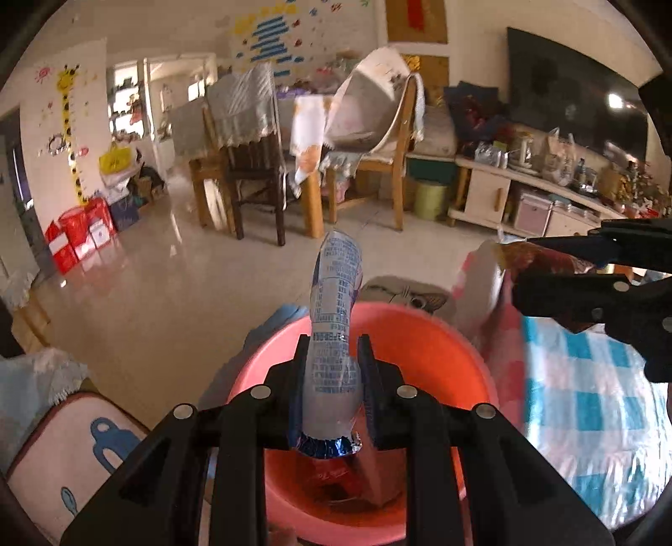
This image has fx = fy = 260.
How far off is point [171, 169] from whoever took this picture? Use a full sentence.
The estimated depth of point [171, 169] from the camera is 295.6 cm.
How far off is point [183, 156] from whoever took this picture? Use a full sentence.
The estimated depth of point [183, 156] from the camera is 126.4 cm.
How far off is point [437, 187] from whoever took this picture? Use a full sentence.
The estimated depth of point [437, 187] from the camera is 142.2 cm.
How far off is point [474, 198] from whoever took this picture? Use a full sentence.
The estimated depth of point [474, 198] from the camera is 130.7 cm.
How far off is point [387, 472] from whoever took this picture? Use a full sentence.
The estimated depth of point [387, 472] from the camera is 24.0 cm.
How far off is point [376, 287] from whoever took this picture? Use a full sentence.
The estimated depth of point [376, 287] from the camera is 65.8 cm.
